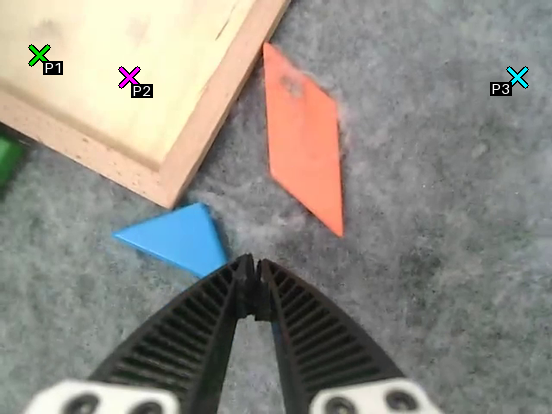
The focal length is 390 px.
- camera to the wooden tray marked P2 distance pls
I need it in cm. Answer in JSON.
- {"value_cm": 14.2}
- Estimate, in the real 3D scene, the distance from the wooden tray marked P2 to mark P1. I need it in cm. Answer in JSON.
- {"value_cm": 3.2}
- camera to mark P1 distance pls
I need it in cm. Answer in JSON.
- {"value_cm": 13.9}
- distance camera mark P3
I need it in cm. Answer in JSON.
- {"value_cm": 15.8}
